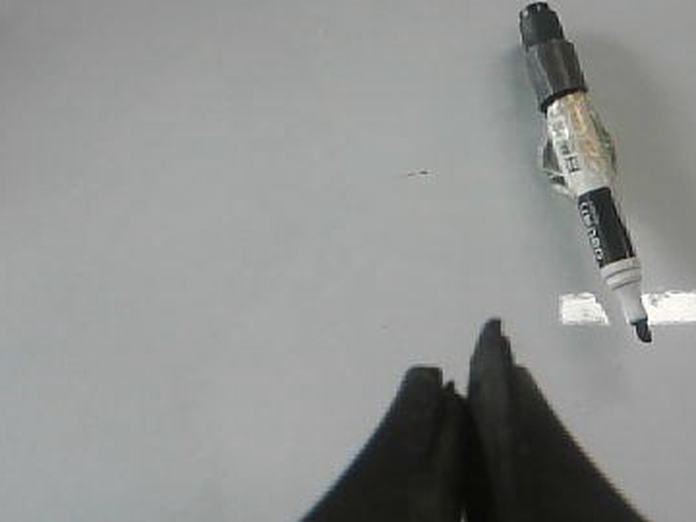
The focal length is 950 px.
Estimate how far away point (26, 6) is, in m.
0.40
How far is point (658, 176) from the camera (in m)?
0.38
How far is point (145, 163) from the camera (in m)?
0.39
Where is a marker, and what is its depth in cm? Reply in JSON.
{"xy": [579, 144], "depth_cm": 35.5}
